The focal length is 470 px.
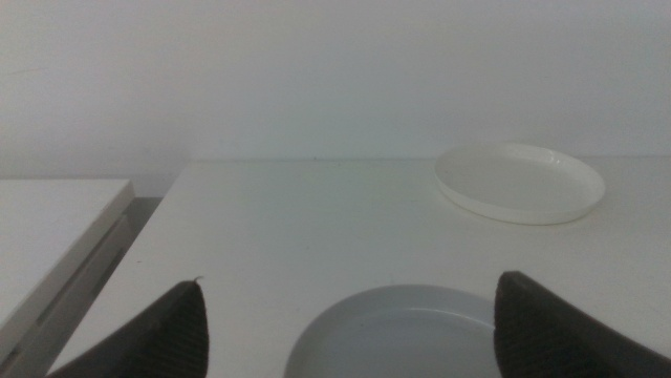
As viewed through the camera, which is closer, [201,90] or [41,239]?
[41,239]

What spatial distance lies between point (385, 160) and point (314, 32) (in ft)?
0.61

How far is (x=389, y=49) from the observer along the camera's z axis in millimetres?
585

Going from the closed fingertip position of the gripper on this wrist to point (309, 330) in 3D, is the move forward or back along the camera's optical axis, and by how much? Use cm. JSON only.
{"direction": "forward", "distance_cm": 21.5}

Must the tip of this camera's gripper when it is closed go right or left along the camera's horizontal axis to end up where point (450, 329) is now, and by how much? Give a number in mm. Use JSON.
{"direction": "right", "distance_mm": 77}

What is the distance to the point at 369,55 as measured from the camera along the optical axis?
1.929ft

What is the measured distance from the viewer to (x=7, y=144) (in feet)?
2.13

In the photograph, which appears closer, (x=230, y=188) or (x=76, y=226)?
(x=76, y=226)

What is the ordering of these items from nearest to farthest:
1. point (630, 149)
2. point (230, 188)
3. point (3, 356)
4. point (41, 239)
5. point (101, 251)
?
1. point (3, 356)
2. point (41, 239)
3. point (101, 251)
4. point (230, 188)
5. point (630, 149)

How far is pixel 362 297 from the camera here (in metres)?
0.36

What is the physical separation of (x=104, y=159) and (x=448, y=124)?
47.1 centimetres

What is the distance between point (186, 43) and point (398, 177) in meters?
0.31

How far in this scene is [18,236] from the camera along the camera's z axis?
479 millimetres

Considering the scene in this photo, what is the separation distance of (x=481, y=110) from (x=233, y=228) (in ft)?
1.16

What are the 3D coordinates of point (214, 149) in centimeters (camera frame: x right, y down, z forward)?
(-17.3, -5.7, 64.9)

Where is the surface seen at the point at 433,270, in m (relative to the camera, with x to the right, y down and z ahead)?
(0.082, 0.070, 0.420)

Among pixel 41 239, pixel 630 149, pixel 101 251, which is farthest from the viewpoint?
pixel 630 149

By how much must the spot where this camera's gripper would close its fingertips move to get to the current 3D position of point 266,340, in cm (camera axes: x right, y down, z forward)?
(-5.9, 8.2, 23.4)

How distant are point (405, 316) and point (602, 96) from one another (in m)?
0.44

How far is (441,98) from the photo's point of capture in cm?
61.5

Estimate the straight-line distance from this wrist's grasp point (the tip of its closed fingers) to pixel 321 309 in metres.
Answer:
0.27

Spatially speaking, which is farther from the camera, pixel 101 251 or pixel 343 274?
pixel 101 251

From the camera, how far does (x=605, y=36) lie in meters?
0.57

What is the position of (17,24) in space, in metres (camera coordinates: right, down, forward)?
(-0.390, -0.201, 0.572)

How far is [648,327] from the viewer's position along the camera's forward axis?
35.1 centimetres

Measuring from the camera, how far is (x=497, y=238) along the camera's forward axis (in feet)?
1.51

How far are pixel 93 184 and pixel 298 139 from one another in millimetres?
258
